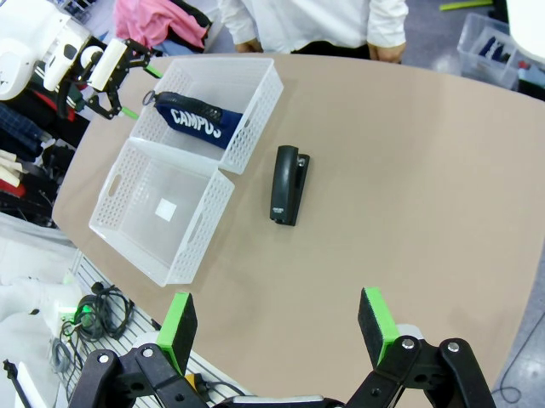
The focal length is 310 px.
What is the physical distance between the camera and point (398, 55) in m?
0.60

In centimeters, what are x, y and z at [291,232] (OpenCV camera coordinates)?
(2.9, 3.5, 47.3)

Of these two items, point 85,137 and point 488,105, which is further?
point 85,137

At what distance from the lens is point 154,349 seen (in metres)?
0.09

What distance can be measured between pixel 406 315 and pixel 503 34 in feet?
5.54

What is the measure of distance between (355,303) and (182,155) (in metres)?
0.37

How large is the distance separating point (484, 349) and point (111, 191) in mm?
739

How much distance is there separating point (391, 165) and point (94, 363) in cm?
43.9

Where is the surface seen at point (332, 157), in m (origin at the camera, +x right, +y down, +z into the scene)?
(0.095, -0.083, 0.480)

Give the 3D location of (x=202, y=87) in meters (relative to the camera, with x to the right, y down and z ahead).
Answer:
(-0.163, -0.282, 0.668)

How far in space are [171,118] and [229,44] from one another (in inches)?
74.71

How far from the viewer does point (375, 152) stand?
0.45 meters

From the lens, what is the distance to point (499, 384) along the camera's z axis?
855mm

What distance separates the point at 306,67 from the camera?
0.56 m

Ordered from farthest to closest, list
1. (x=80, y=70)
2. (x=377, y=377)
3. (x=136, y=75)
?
(x=136, y=75), (x=80, y=70), (x=377, y=377)

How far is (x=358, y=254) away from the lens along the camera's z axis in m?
0.42

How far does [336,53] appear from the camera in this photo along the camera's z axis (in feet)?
2.24

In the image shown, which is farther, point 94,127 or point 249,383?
point 94,127

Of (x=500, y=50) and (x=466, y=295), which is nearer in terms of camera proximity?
(x=466, y=295)

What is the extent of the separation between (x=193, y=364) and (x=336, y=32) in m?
0.81

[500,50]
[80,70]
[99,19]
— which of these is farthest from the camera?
[99,19]

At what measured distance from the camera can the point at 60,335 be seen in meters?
0.77

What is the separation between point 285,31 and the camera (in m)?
0.64
